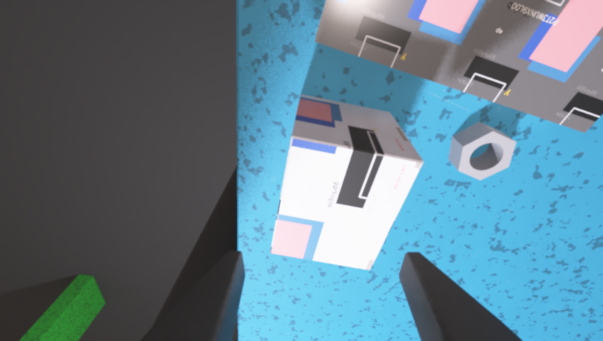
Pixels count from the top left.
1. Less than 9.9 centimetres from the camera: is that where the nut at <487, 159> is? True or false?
false
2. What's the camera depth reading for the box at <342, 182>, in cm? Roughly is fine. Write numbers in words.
thirteen centimetres
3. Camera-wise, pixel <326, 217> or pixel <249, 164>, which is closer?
pixel <326, 217>
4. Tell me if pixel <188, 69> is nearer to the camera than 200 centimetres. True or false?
true
